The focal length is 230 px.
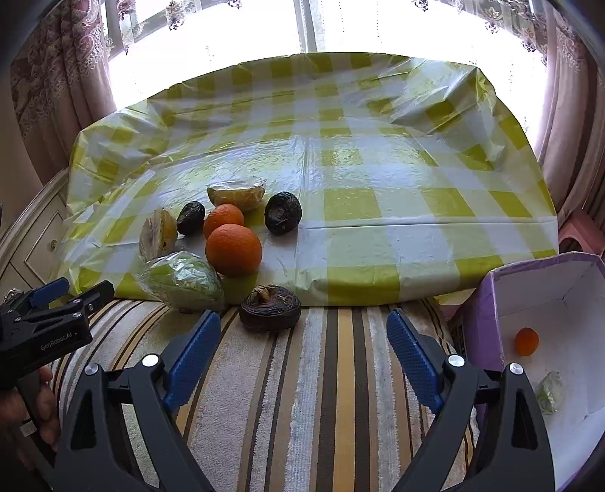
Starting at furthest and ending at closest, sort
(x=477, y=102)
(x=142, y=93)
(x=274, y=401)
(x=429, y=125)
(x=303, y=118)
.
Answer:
(x=142, y=93)
(x=303, y=118)
(x=429, y=125)
(x=477, y=102)
(x=274, y=401)

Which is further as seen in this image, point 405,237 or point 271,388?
point 405,237

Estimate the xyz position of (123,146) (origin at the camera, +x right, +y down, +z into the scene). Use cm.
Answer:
(-45.8, -26.5, 41.2)

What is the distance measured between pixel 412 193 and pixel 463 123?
22.7cm

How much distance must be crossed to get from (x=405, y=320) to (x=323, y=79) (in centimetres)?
64.2

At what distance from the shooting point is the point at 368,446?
3.33 inches

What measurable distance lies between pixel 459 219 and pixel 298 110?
0.449 m

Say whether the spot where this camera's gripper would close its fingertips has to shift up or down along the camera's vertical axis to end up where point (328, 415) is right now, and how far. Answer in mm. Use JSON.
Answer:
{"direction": "down", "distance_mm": 50}

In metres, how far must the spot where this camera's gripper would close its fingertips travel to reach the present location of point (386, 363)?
0.062

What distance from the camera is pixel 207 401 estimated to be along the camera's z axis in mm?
101

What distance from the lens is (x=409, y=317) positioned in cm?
17.1

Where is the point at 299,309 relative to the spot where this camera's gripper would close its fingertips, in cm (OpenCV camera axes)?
(-0.4, 0.2, 2.1)

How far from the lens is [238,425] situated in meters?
0.092

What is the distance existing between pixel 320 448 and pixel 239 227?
0.514ft

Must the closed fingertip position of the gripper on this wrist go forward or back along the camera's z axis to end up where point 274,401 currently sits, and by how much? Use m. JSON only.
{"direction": "back", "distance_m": 0.024}

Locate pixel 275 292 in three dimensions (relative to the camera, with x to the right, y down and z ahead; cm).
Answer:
(-2.0, 2.8, 15.7)

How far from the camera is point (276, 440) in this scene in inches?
3.43

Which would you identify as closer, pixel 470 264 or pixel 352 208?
pixel 470 264

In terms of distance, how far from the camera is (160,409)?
0.044 meters

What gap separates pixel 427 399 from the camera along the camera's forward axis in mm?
60

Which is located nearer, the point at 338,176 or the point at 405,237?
the point at 405,237

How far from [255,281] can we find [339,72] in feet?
2.022

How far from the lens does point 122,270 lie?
0.215m

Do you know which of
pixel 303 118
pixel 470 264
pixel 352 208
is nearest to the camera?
pixel 470 264

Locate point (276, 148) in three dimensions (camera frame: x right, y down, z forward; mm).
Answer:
(-46, -170, 359)

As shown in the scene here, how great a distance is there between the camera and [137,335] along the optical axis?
13.8cm
